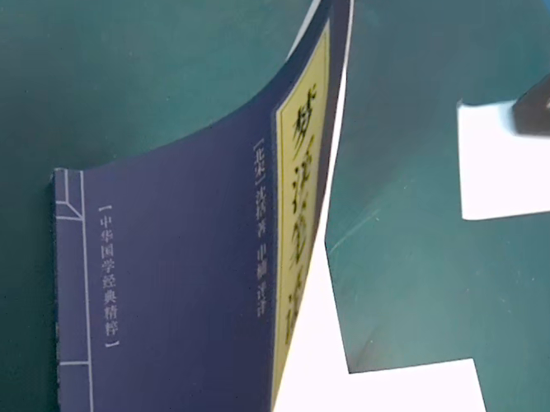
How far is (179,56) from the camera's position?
0.246 m

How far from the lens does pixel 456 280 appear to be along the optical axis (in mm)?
320

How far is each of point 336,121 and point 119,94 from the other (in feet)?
0.443

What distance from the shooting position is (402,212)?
309 mm

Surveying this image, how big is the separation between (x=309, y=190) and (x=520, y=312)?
0.291m

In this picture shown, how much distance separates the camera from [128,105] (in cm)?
22.1

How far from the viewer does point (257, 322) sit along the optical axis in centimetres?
11.8

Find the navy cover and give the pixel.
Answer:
(171, 385)

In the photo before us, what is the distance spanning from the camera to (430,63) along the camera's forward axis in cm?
38.3

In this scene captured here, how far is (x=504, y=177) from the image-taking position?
0.273m

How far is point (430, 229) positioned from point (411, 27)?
0.135 metres

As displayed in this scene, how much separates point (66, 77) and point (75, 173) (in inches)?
1.47

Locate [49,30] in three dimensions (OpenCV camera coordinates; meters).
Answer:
(-0.084, -0.059, 0.212)

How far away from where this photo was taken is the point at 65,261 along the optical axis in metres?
0.179

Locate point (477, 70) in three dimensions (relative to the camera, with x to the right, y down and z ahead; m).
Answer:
(0.145, -0.088, 0.423)
